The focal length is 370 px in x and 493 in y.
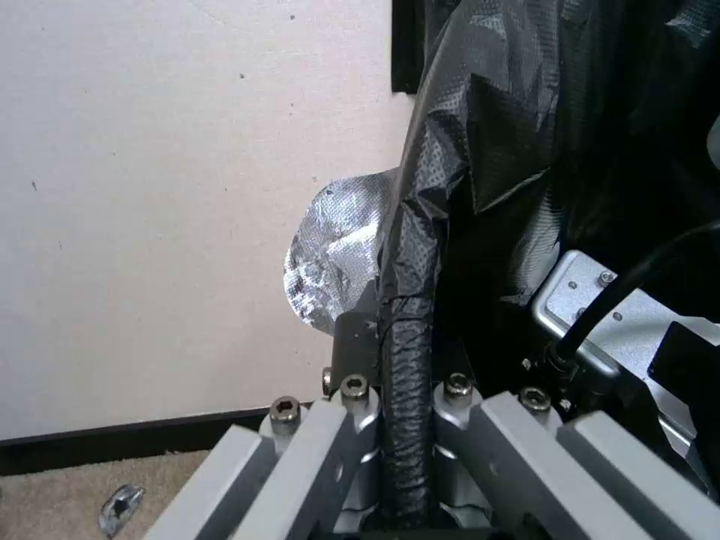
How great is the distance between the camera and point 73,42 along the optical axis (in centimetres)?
38.7

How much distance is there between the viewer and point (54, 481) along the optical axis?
0.529 metres

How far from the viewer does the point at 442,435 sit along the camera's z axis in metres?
0.099

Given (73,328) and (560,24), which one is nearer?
(560,24)

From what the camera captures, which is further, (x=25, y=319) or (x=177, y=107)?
(x=25, y=319)

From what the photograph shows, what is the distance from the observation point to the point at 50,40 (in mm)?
385

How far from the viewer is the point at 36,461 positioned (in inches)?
21.24

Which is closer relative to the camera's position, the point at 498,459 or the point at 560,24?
the point at 498,459

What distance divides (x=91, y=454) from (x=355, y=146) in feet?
1.756

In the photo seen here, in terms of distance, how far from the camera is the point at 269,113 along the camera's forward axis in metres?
0.429

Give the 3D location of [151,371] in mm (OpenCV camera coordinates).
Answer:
(-324, 113, 557)

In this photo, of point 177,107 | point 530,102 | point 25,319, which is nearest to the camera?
point 530,102

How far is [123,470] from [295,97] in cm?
50.5

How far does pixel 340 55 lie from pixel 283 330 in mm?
297

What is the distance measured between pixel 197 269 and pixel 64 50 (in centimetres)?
23.0

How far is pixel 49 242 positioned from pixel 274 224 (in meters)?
0.296

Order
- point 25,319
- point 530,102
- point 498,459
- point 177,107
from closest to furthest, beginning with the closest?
point 498,459 → point 530,102 → point 177,107 → point 25,319

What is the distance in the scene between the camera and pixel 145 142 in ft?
1.414

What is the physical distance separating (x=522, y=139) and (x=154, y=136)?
1.440ft

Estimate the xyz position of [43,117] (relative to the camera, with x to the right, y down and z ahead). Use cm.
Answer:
(-36.6, -13.6, 41.3)

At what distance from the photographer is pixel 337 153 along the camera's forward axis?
453mm

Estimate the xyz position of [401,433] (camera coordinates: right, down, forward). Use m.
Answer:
(0.011, 0.032, 0.096)

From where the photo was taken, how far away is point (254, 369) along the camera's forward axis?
56.8 centimetres
